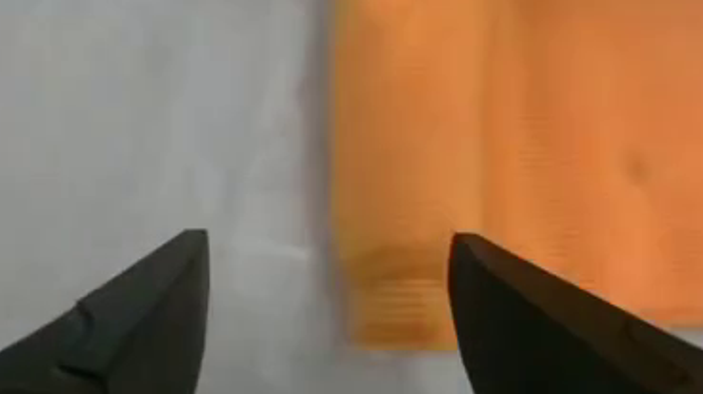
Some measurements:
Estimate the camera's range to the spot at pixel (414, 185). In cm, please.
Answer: ~14.9cm.
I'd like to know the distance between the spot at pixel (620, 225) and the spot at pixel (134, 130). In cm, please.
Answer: ~13.9cm.
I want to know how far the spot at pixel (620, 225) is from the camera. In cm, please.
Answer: ~18.6cm.
